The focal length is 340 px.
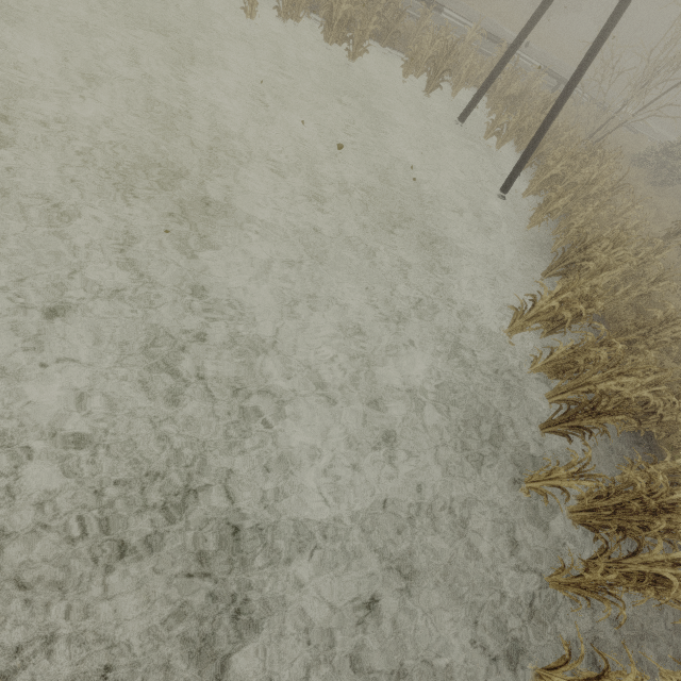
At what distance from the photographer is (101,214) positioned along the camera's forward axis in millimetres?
5324

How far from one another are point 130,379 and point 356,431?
124 inches

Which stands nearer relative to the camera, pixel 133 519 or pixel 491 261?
pixel 133 519

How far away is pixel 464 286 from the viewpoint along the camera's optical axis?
793cm

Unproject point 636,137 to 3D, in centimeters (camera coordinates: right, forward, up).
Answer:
(1977, 2272, 1352)

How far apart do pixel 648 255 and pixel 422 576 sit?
10.1 meters

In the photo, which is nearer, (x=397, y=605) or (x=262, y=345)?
(x=397, y=605)

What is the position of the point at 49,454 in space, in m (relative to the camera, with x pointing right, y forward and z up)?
(-3.12, 3.65, -1.23)

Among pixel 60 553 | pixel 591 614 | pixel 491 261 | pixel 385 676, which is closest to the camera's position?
pixel 60 553

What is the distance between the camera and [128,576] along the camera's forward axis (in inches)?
135

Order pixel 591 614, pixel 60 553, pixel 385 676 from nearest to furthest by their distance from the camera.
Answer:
pixel 60 553, pixel 385 676, pixel 591 614

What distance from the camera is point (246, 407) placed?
4684 mm

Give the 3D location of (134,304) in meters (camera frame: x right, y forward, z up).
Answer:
(-2.91, 4.80, 0.50)

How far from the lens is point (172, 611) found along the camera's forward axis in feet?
11.2

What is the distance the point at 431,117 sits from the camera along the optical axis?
39.9 ft

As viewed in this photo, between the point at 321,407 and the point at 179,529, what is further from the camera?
the point at 321,407

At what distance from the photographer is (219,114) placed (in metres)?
7.70

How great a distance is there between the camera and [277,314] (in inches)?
221

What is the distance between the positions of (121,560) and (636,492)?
6423 millimetres

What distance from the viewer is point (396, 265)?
7.39 m

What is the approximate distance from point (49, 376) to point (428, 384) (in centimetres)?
542

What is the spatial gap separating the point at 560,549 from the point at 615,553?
1.28m
